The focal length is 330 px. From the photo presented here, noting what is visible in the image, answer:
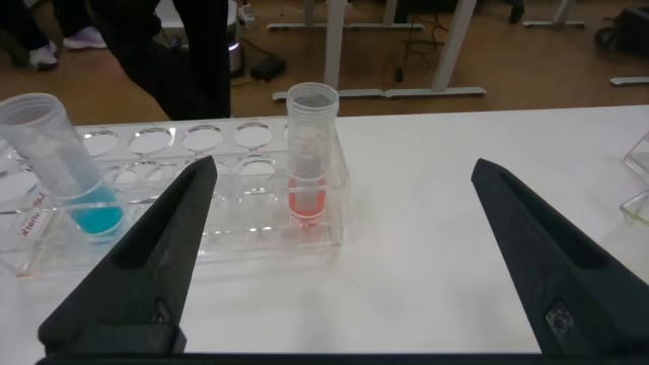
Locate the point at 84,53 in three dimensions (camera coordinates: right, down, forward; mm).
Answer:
(-1437, -788, 1989)

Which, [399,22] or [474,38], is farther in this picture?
[399,22]

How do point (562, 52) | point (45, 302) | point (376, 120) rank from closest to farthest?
point (45, 302) → point (376, 120) → point (562, 52)

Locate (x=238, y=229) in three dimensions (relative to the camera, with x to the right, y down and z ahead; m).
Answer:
(-0.064, 0.038, 0.262)

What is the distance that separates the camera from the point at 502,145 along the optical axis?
35.9 centimetres

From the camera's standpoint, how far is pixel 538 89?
1.907 metres

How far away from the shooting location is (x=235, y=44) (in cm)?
175.4

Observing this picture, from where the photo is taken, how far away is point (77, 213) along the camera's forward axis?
0.210 metres

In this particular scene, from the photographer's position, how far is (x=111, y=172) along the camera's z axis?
21.9cm

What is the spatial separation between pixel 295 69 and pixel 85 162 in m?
1.870

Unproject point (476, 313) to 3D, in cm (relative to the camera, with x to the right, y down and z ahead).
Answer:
(10.9, 9.2, 22.5)

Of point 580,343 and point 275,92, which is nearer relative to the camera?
point 580,343

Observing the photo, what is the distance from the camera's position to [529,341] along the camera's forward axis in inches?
8.42

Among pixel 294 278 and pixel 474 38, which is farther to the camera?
pixel 474 38

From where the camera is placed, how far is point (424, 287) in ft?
0.778

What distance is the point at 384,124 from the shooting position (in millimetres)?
376

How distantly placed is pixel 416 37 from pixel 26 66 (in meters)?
2.461

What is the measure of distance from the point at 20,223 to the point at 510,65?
2.511 metres

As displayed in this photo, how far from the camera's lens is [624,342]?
8.0 centimetres

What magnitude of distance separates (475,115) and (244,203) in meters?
0.300

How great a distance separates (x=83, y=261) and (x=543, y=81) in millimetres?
2422

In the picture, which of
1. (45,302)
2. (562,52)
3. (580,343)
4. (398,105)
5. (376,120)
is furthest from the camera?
(562,52)

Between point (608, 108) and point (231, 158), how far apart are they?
0.484 meters
